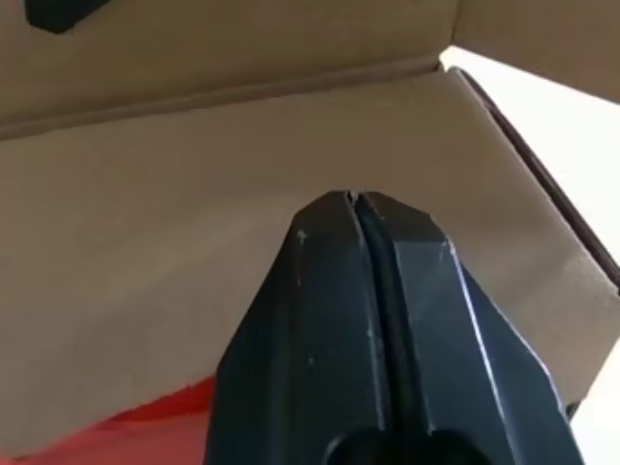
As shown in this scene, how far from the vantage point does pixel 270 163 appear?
140 millimetres

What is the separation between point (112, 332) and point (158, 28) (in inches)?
2.43

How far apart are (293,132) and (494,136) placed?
41 mm

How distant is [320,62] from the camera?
0.518 feet

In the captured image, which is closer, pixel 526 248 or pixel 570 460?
pixel 570 460

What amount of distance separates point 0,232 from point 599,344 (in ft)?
0.356

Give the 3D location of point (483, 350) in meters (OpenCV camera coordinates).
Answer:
(0.016, 0.010, 0.065)

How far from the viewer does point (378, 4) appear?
0.152 metres

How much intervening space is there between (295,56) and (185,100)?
0.026 meters

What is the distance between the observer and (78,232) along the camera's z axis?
13.4 centimetres

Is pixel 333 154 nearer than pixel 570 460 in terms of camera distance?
No

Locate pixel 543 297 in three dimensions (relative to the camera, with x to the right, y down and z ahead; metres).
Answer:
(0.038, 0.011, 0.119)

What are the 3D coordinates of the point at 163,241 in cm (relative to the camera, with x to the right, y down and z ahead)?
(-2.7, 0.2, 13.1)

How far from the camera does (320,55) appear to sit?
0.157m

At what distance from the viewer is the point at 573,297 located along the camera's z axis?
119 millimetres

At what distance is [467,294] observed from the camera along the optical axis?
70mm

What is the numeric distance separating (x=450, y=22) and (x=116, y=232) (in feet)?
0.286

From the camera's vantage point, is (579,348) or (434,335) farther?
(579,348)

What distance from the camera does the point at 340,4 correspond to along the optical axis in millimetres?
151

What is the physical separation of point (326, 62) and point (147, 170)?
47 mm

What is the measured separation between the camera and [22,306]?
12.7 cm
